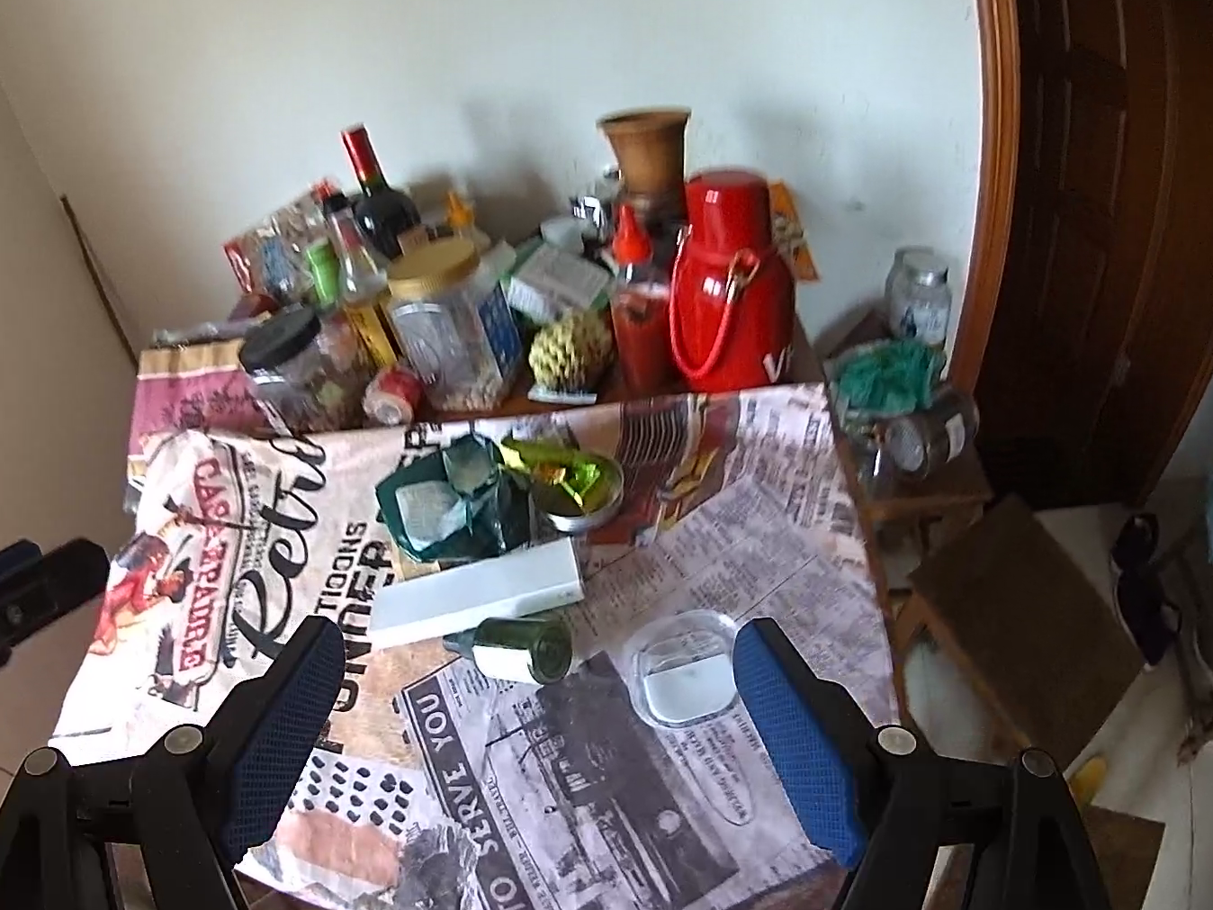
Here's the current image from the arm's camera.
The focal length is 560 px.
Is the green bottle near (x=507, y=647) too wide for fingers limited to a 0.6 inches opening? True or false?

true

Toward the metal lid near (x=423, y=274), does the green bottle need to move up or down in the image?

up

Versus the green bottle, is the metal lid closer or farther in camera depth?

farther

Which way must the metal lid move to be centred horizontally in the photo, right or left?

right

